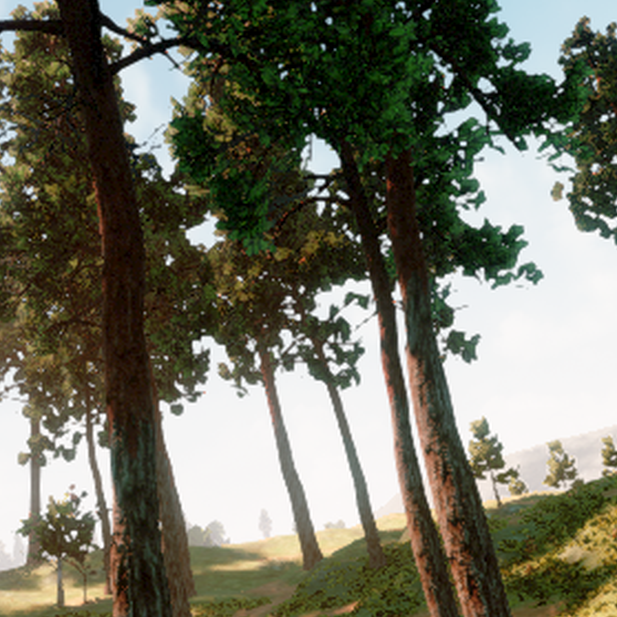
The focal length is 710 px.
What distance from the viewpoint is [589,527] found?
26.1 metres

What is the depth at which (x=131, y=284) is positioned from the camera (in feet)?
25.5

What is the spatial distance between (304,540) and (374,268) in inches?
1120

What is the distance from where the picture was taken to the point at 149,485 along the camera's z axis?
23.8 feet

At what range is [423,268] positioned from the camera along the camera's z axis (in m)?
13.2

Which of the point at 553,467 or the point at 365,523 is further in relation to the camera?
the point at 553,467

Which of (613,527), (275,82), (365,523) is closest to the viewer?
(275,82)

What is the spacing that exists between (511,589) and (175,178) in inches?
838

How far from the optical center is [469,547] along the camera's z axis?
11.5 metres

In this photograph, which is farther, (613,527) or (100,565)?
(100,565)

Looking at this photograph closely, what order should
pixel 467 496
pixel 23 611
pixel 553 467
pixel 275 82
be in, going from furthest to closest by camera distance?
pixel 553 467, pixel 23 611, pixel 467 496, pixel 275 82

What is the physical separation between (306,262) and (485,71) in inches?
795

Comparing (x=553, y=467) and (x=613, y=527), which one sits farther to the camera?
(x=553, y=467)

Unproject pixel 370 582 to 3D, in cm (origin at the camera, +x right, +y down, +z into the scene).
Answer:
(279, 1206, 3146)

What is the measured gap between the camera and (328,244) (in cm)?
3476

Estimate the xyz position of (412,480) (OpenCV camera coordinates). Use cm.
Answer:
(236, 386, 1594)

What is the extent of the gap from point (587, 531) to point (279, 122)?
19593 millimetres

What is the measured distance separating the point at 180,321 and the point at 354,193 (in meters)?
11.6

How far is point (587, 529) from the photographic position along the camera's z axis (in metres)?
26.0

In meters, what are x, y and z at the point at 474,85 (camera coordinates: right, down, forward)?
(4.18, -5.60, 17.47)

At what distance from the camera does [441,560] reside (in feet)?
50.4

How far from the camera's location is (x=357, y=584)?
3151cm

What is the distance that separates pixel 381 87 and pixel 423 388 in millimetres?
6348
